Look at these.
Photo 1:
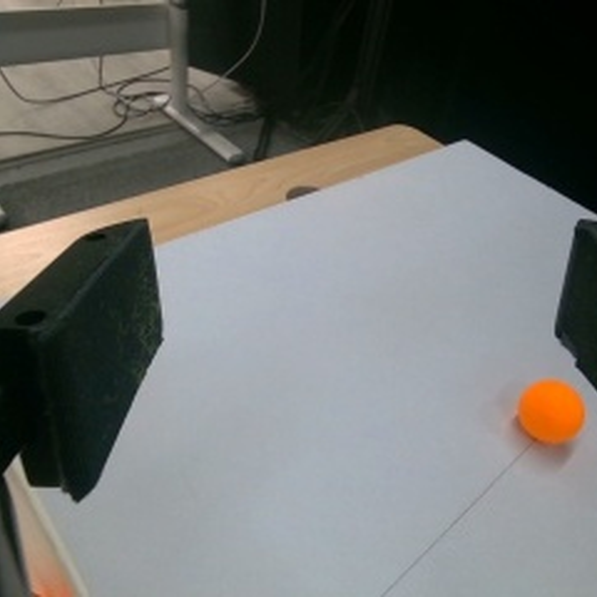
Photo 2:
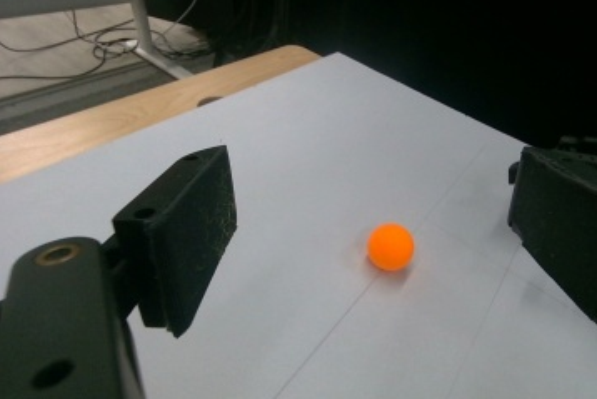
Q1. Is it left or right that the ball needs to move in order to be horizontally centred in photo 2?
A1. left

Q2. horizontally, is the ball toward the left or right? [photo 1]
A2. right

